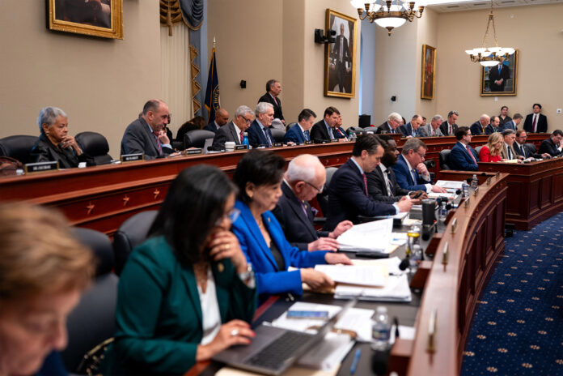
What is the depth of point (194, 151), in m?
4.133
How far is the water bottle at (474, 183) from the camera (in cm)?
440.0
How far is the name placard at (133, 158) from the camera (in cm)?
400.0
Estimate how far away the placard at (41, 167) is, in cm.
327.0
